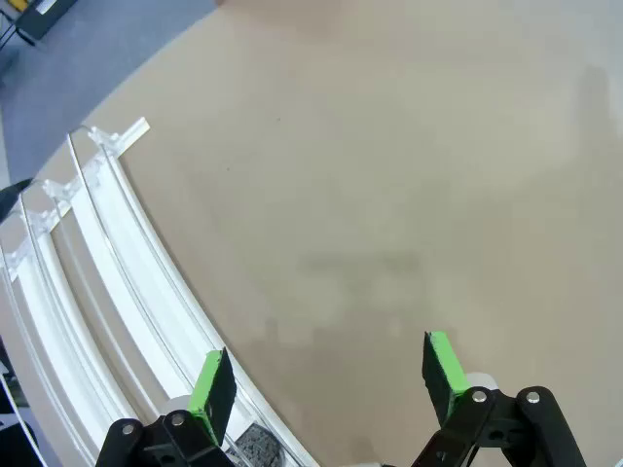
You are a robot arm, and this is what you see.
From the camera, how far is the point at 82,21?
1.431 meters.
Which one is closer up, the point at 78,95 or the point at 506,329?
The point at 506,329.
distance camera the point at 155,150
0.280 meters.
What's the distance to the point at 155,344 from the camera position?
0.254 meters.
how far away is the point at 183,347 from the camera in this shot
0.249 meters.
is the point at 336,208 closer than 0.11 meters to the camera
(yes/no)
No.
